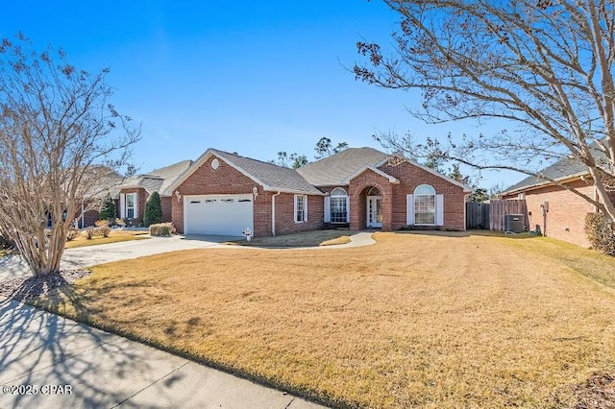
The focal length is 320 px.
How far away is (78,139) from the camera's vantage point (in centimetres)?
860

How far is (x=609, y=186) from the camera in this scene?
14.3ft

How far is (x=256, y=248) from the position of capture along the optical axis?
13.4m

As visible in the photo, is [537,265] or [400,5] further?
[537,265]

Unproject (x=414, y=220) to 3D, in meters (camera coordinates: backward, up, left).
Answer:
(-20.25, -0.99, -6.70)

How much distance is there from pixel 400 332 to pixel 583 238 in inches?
491

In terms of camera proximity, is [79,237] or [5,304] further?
[79,237]

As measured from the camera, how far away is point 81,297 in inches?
258

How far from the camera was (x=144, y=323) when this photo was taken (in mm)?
4977

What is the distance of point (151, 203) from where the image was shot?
80.5ft

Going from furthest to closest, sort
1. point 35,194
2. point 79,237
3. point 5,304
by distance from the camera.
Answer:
point 79,237, point 35,194, point 5,304

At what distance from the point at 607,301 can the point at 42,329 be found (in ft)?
31.3

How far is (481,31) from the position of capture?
3684 mm

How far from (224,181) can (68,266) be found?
937 cm

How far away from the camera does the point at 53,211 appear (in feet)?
27.0

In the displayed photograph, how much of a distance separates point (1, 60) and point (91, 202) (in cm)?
424

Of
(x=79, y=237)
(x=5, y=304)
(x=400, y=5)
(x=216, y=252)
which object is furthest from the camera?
(x=79, y=237)

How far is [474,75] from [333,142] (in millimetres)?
52755

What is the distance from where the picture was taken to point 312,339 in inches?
169

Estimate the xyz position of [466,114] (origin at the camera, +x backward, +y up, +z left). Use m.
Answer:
(-4.11, 1.14, -2.02)

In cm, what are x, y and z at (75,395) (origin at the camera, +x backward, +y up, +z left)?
(-327, -192, 234)

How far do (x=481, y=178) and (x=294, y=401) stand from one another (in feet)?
12.6

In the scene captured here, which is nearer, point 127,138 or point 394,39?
point 394,39
